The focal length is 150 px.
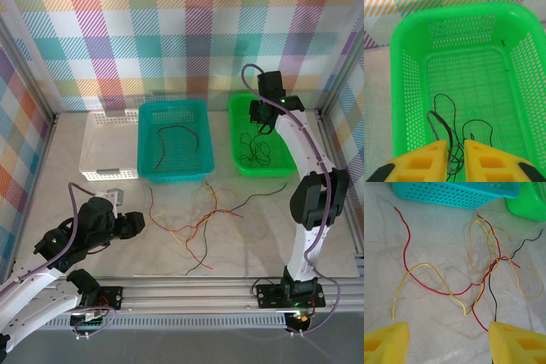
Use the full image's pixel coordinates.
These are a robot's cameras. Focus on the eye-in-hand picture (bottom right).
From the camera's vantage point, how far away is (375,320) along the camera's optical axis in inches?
8.40

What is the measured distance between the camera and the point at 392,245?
0.824 feet

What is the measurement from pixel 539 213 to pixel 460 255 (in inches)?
11.39

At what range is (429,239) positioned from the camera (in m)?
0.29

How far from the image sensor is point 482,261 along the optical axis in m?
0.35

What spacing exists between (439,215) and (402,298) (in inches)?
7.46

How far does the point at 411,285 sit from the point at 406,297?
2.2 cm

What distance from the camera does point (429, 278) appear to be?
10.77 inches

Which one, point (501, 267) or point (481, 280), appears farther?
point (501, 267)

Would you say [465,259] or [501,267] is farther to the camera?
[501,267]

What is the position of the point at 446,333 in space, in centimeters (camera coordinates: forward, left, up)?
(26.7, 1.6, -11.0)

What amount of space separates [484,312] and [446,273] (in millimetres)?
119

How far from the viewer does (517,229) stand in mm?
461

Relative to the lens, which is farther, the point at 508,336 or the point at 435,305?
the point at 435,305

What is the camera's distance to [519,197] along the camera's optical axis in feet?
1.32

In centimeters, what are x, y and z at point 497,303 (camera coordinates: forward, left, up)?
(34.9, -9.8, -7.1)

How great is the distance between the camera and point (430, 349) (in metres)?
0.25
